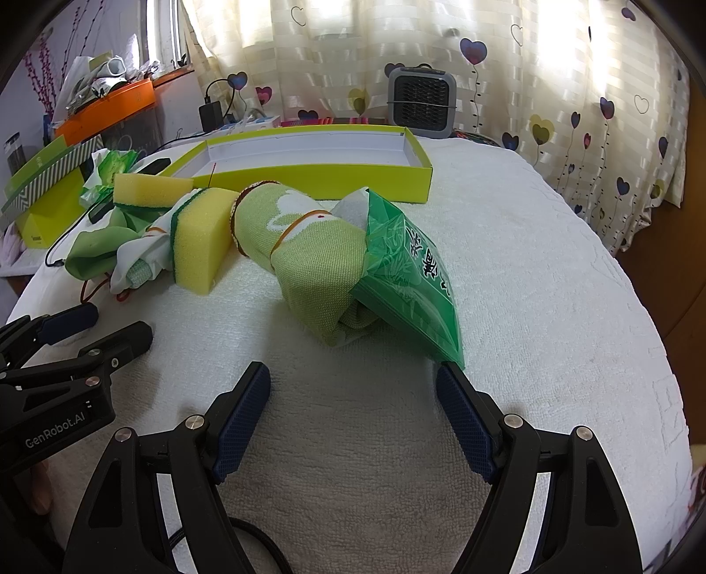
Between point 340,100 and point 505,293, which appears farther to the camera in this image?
point 340,100

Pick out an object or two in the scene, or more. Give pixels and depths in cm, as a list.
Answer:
- open lime-green box (309,177): 20.2 cm
- green plastic packet (411,274): 10.6 cm
- rolled green towel (309,252): 12.0 cm

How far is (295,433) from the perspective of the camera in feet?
0.331

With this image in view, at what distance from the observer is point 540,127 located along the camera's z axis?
43.0 cm

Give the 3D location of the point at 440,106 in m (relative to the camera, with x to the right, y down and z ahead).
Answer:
(0.148, -0.313, 0.350)

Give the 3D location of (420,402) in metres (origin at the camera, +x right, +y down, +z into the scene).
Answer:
(0.030, 0.046, 0.109)

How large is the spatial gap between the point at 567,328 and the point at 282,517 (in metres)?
0.184

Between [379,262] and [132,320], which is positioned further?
[132,320]

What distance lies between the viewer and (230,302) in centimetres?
14.9

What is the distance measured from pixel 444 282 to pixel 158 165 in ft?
1.430

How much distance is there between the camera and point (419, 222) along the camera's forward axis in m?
0.200

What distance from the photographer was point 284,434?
0.100 m

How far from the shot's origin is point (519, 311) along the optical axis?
0.141 meters

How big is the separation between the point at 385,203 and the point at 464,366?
0.282ft

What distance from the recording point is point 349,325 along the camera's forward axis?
115 millimetres

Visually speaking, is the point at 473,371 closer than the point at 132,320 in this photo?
Yes

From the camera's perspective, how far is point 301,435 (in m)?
0.100

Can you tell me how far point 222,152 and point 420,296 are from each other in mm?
353
